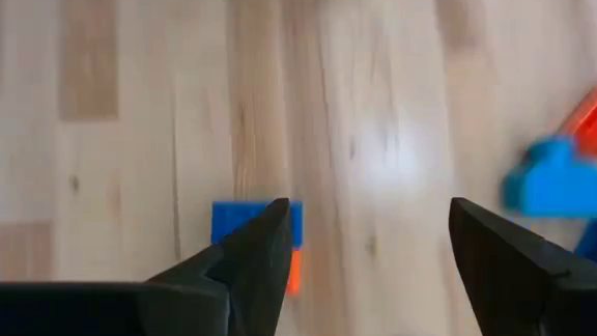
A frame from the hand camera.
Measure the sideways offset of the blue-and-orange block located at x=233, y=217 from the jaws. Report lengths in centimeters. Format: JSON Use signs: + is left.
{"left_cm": 8.3}
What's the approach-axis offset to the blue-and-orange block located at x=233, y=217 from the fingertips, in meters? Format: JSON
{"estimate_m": 0.109}
